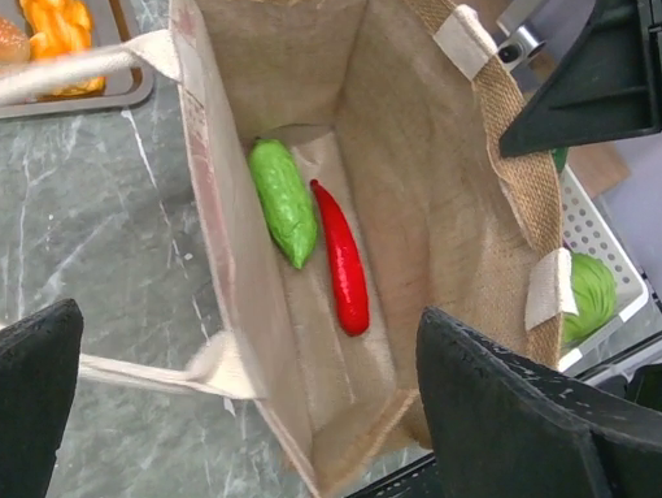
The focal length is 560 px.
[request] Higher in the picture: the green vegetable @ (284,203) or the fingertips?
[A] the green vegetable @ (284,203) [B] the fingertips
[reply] A
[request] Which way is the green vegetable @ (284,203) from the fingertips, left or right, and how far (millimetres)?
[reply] 14 mm to the right
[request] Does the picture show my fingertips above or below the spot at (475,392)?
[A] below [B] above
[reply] B
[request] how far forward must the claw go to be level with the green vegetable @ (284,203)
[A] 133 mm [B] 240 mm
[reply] B
